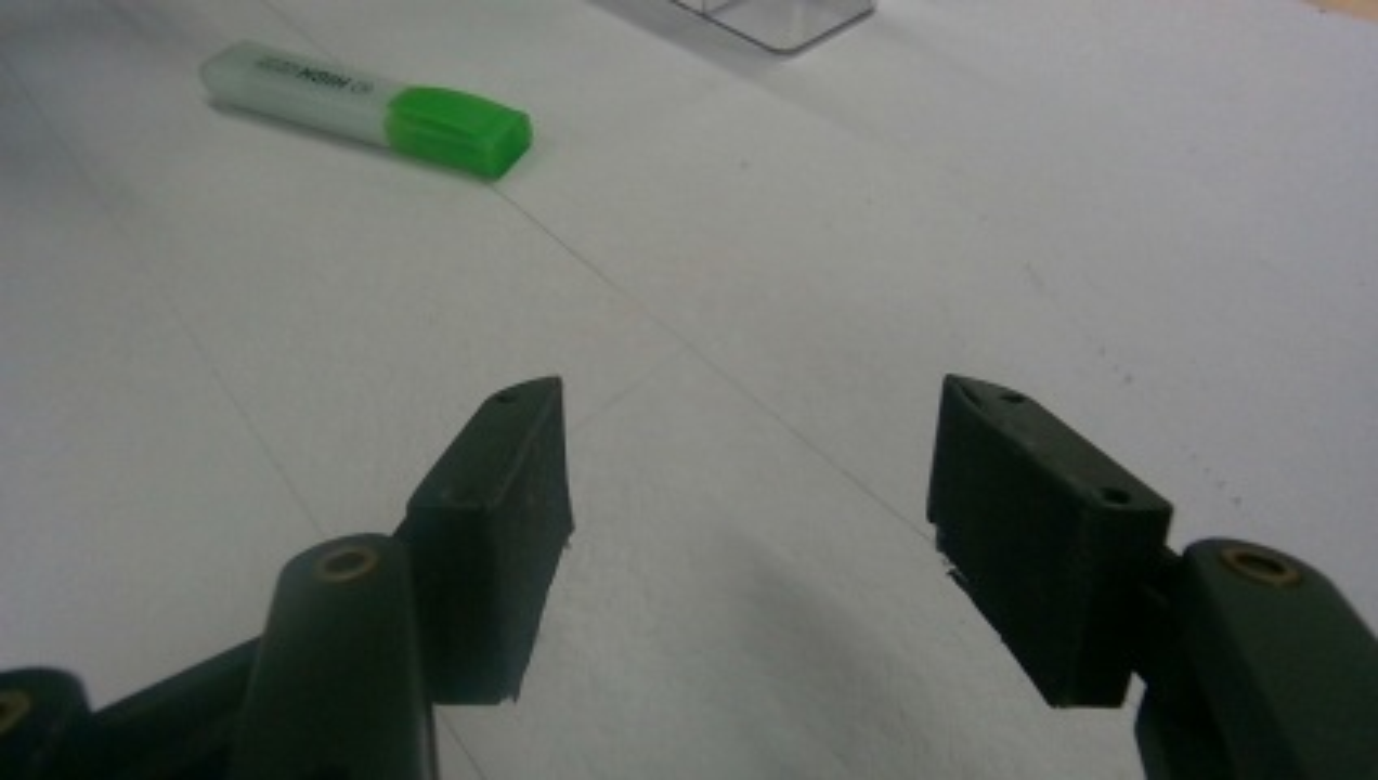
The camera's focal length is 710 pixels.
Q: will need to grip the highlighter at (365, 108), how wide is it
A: 2.2 cm
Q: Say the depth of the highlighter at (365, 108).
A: 22.4 cm
